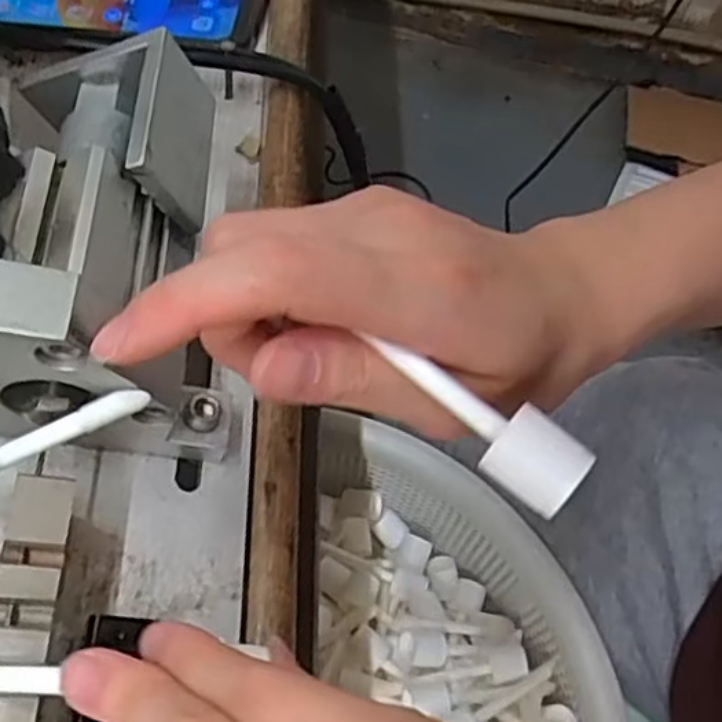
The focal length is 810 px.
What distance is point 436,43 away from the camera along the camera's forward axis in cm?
149.5

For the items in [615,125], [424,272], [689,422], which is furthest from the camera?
[615,125]

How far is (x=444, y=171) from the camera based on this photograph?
1.48 meters

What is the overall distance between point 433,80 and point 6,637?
136.9 cm

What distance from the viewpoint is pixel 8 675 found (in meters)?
0.20

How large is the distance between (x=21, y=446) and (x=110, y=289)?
4.8cm

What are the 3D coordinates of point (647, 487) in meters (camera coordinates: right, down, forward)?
(0.143, 0.062, 0.416)

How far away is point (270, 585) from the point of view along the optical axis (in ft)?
0.87

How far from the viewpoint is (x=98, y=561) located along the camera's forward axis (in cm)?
24.3

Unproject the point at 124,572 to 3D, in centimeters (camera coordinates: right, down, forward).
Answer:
(-7.0, 6.2, 24.5)

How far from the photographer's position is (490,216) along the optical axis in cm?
151.3

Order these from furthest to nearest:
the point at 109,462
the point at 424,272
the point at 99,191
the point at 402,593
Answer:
1. the point at 402,593
2. the point at 109,462
3. the point at 99,191
4. the point at 424,272

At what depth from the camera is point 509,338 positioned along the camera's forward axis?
204mm

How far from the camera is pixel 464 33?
4.870 feet

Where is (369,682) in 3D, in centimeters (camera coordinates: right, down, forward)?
(0.4, 16.7, 43.8)

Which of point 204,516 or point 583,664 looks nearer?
point 204,516

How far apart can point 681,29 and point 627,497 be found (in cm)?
119.4

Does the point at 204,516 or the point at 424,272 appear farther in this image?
the point at 204,516

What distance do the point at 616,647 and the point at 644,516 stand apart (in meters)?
0.07

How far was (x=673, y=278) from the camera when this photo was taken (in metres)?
0.25

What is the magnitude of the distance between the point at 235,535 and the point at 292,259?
12.3 centimetres

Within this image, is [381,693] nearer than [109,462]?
No

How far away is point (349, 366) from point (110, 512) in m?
0.10
